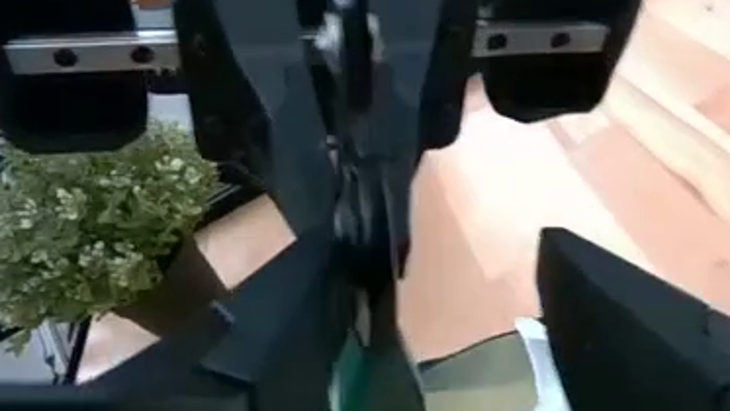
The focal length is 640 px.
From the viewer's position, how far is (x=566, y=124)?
1.638 feet

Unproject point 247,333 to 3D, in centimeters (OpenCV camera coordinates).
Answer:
(-1.3, 1.4, 7.0)

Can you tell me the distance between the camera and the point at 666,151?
42.9 cm

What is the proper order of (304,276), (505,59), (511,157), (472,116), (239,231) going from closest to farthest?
(304,276) < (505,59) < (511,157) < (472,116) < (239,231)

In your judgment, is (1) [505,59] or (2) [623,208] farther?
(2) [623,208]

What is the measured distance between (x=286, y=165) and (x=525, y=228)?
13.63 inches

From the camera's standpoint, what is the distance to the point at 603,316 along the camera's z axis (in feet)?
0.266

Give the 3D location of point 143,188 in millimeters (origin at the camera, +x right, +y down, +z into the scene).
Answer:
(-151, -12, 439)

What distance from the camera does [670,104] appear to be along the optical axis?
0.457 meters

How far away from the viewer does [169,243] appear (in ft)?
1.538

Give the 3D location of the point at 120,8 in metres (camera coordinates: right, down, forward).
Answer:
(-0.065, -0.052, 0.165)

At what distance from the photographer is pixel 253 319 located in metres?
0.073

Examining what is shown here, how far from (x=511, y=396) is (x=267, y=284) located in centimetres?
15.7

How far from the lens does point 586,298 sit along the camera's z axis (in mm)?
86

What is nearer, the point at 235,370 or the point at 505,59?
the point at 235,370

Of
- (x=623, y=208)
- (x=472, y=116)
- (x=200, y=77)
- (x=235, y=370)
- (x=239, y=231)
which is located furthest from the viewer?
(x=239, y=231)

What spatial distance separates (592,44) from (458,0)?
2.22 inches

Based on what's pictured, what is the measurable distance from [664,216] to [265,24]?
331 mm

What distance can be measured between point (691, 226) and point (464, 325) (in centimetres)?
15.3

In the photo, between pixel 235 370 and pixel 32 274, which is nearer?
pixel 235 370

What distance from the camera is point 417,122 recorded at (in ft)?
0.413

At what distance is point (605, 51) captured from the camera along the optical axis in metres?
0.186

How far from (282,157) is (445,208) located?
38.4cm
